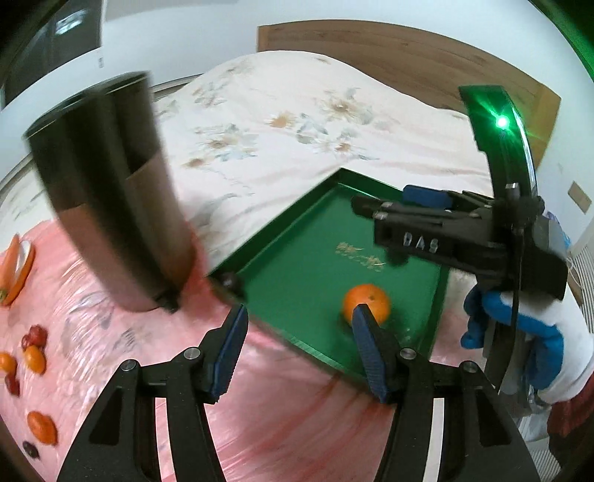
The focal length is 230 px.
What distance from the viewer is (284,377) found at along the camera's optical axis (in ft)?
0.560

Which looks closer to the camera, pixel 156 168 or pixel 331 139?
pixel 156 168

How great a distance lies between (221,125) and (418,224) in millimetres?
635

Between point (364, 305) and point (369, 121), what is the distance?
2.047 ft

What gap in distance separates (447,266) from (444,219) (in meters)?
0.030

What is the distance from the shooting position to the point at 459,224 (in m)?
0.106

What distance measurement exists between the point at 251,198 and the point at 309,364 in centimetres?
25.2

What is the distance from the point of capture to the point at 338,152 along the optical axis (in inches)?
18.29

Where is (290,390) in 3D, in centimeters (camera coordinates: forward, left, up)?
(16.2, 0.6, -11.5)

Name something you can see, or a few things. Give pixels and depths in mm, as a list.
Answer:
- pink worktop (297,415): 146 mm
- green tray (297,267): 267 mm
- dark metal kettle (107,193): 118 mm
- bed (297,122): 552 mm

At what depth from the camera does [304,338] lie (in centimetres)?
20.8

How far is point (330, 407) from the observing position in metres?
0.153

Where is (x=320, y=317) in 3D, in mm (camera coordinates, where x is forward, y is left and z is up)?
(224, -23, -68)

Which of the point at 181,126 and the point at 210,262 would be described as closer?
the point at 210,262

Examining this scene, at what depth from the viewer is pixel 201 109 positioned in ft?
2.156

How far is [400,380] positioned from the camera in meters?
0.063

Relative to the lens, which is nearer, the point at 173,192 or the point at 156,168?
the point at 156,168

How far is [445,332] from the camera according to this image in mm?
204
